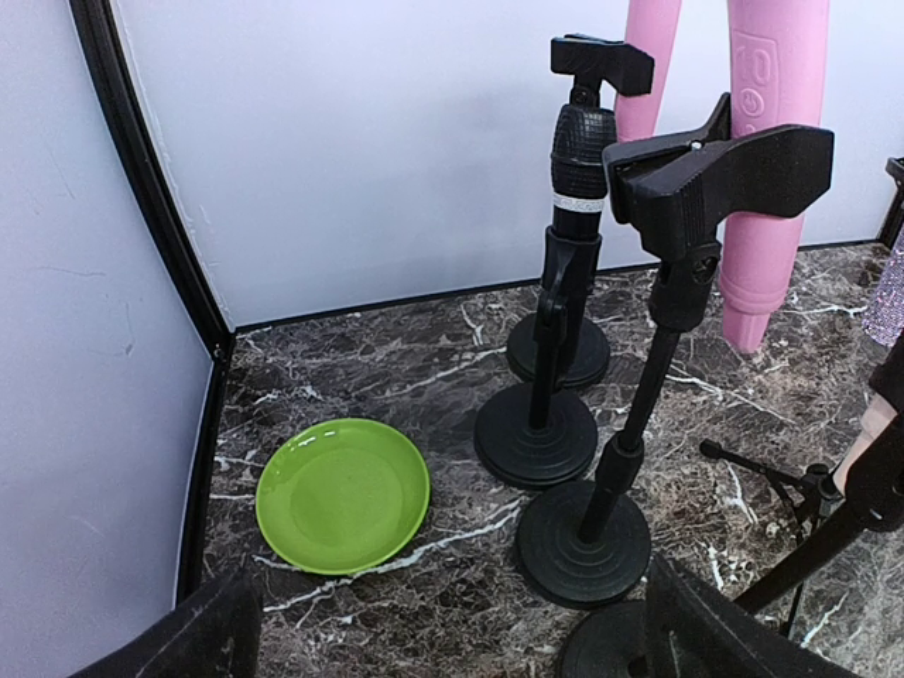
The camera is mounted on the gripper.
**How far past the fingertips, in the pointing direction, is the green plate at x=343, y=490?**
around 10in

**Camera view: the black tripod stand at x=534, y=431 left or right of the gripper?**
right

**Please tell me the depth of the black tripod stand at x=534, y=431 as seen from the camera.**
around 16in

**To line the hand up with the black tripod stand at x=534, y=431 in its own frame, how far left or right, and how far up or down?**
3in right, then 6in down

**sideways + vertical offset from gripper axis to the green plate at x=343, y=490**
3in left, then 8in down

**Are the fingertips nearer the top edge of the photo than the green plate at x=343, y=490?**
no

